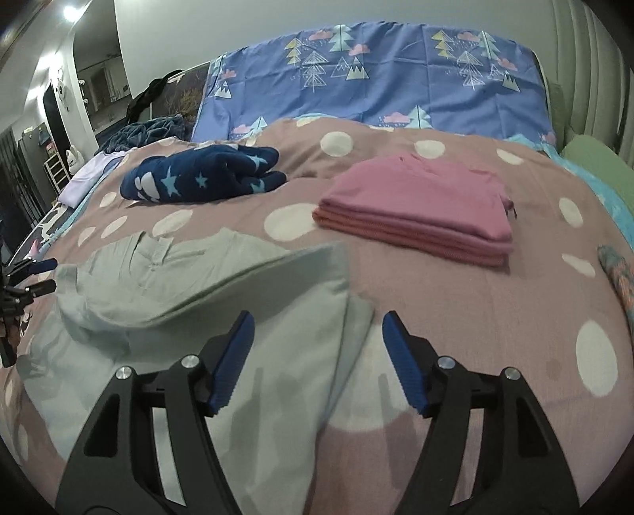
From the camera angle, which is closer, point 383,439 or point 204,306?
point 383,439

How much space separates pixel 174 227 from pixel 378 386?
31.2 cm

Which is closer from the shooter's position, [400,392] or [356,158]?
[400,392]

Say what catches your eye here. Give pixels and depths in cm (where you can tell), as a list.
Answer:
- bed (476, 317): 14.7 cm
- green cushion (598, 166)

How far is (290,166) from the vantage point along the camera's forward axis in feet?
1.678

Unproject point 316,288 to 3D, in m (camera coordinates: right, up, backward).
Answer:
(-0.001, -0.025, -0.168)

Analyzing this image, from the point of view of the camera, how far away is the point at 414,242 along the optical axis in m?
0.209

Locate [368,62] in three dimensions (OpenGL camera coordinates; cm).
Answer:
(18.5, 68.8, -68.3)

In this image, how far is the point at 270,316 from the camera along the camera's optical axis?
162 mm

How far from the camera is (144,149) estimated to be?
2.151 feet

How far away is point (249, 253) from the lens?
229mm

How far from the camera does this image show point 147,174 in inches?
15.57

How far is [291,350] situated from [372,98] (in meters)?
0.860

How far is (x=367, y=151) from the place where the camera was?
1.556ft

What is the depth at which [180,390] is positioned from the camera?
5.9 cm

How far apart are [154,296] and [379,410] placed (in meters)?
0.231

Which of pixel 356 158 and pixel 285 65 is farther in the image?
pixel 285 65

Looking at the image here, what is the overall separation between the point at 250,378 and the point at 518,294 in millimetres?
213
